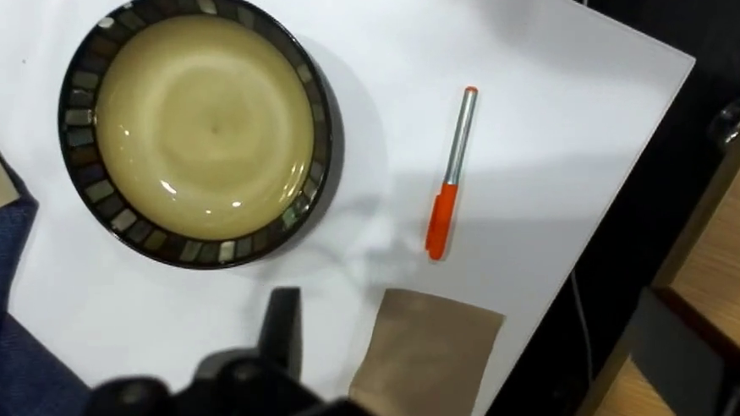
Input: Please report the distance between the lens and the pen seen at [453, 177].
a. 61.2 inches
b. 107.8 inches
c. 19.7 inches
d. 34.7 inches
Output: c
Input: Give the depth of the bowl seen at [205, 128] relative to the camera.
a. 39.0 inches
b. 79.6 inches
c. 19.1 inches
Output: c
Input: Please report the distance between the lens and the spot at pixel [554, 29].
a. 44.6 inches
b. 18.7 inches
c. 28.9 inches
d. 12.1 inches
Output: b
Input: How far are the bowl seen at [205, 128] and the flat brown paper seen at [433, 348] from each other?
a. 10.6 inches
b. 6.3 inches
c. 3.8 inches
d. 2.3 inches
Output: a
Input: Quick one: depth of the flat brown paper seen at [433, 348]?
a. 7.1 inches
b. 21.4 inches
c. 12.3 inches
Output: b
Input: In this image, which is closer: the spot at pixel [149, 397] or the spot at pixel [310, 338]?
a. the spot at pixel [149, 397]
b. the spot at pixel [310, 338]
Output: a
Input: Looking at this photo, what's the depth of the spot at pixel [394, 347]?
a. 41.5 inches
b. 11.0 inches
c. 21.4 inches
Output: c
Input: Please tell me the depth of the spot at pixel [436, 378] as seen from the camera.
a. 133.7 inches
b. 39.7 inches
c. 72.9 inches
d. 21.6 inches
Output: d
